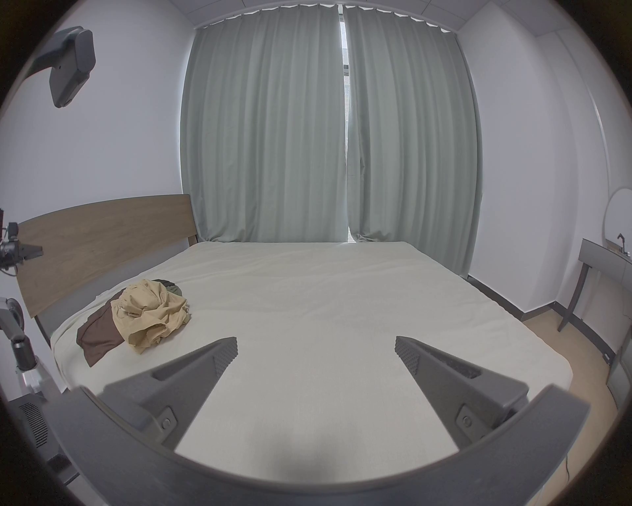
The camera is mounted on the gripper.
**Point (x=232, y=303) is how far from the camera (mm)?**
600 mm.

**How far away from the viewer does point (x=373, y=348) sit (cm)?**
40.2 cm.

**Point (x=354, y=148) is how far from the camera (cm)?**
120.8 cm.

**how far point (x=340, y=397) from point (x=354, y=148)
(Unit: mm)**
1480 mm.

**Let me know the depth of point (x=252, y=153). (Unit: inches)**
49.5 in.

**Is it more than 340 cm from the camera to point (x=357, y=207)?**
No.

